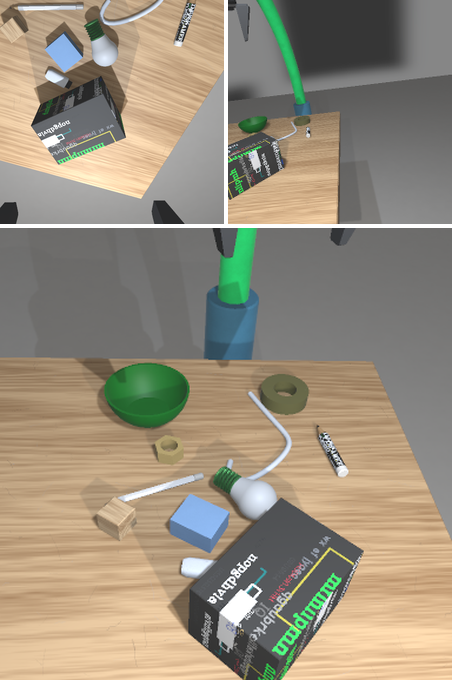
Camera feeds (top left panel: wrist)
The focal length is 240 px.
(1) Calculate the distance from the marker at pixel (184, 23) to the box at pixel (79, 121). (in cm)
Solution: 23.4 cm
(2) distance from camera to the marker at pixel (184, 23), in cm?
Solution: 39.5 cm
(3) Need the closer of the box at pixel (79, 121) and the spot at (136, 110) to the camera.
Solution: The box at pixel (79, 121)
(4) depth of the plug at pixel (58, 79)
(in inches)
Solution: 16.6 in
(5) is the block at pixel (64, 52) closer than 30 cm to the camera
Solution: No
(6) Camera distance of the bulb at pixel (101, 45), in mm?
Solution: 375 mm
